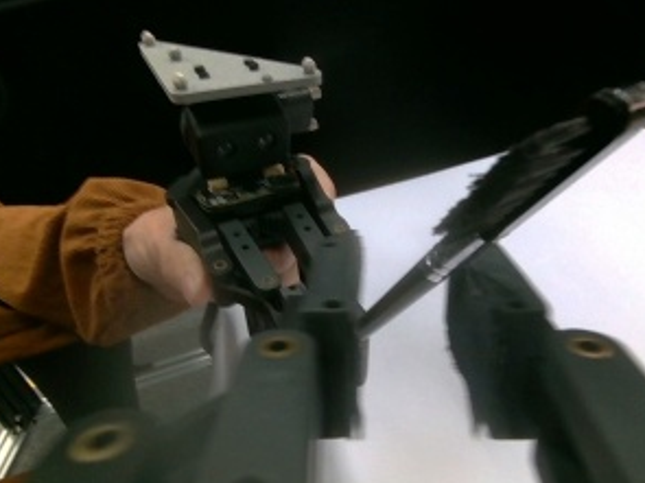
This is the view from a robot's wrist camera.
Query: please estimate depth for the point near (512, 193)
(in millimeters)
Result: Maybe 67 mm.
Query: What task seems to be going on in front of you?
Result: Handling a brush-like tool with grippers
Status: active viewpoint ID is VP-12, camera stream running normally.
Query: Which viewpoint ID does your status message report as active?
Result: The active viewpoint ID is VP-12.
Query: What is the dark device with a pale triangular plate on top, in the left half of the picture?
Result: A hand-held gripper
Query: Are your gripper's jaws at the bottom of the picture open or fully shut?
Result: Your gripper's jaws are open, with a gap between them.
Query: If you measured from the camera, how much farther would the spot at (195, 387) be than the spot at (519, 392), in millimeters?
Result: Something like 1266 mm.
